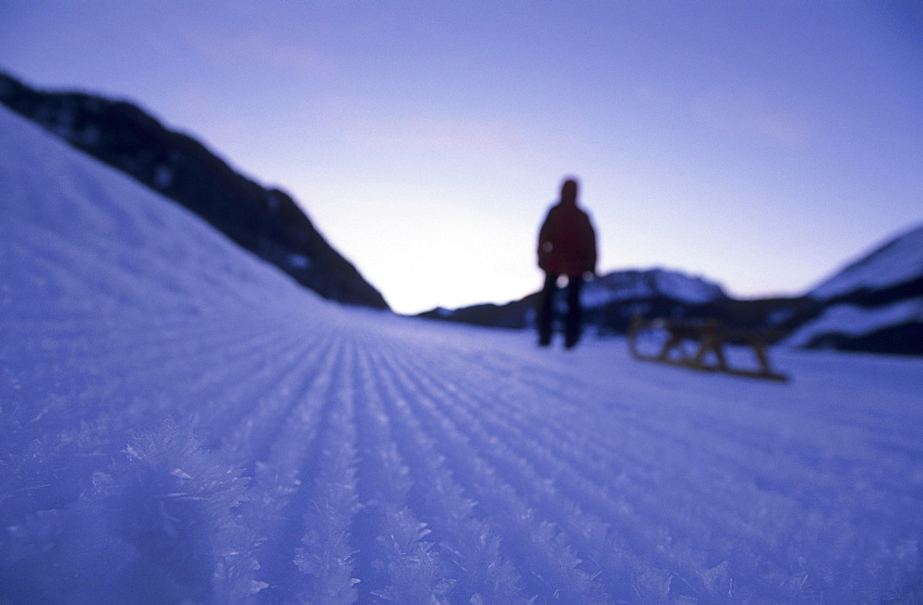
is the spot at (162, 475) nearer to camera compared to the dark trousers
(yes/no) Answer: yes
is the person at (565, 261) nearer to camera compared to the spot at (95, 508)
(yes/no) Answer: no
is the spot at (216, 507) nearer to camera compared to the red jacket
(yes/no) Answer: yes
